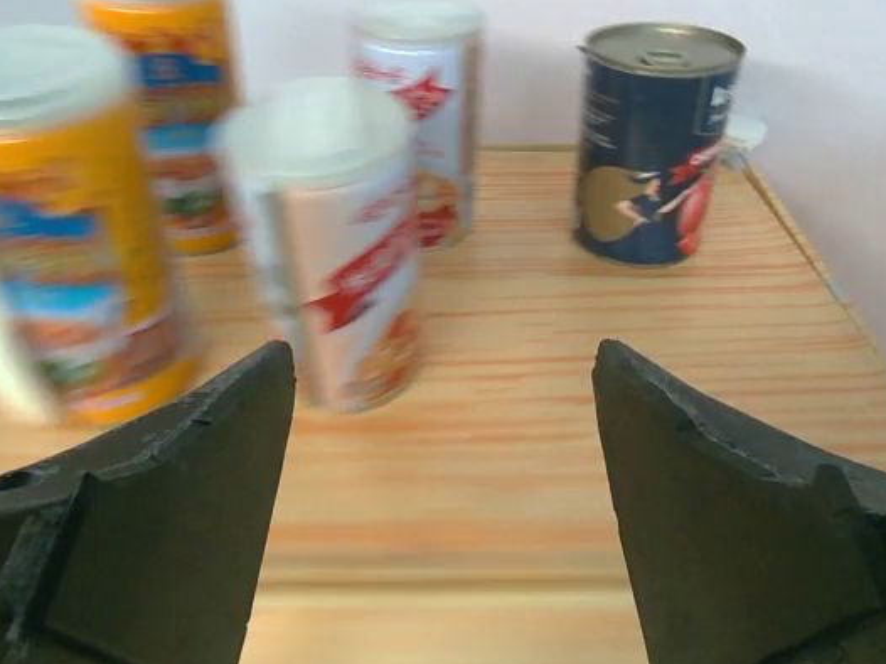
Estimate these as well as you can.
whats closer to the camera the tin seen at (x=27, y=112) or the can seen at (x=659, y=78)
The tin.
